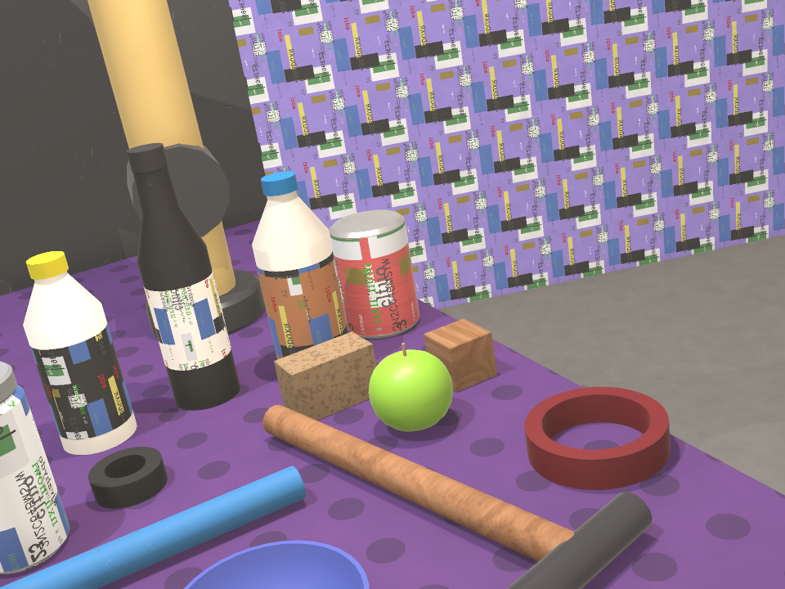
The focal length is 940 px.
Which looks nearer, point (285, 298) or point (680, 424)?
point (285, 298)

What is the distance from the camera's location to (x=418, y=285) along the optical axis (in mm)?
3348

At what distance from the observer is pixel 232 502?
643 millimetres

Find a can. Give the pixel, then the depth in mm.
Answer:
(374, 273), 885 mm

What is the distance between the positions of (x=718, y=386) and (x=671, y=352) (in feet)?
0.814

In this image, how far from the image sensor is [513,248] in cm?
336.2

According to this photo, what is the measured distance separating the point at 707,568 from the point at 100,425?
0.490 metres

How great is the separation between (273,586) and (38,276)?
33.5cm

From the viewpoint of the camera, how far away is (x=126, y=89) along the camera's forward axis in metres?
0.907

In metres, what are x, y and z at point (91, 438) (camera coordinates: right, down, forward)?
(-0.251, 0.120, 0.782)

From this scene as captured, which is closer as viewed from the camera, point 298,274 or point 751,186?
point 298,274

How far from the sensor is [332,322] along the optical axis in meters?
0.835

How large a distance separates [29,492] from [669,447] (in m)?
0.437

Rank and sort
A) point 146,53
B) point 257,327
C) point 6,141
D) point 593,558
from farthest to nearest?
point 6,141 > point 257,327 > point 146,53 > point 593,558

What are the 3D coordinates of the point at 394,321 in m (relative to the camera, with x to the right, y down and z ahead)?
(0.002, 0.026, 0.906)

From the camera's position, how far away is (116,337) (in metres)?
1.025

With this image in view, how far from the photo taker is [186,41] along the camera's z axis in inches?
49.37

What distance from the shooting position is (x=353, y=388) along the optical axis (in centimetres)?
79.0
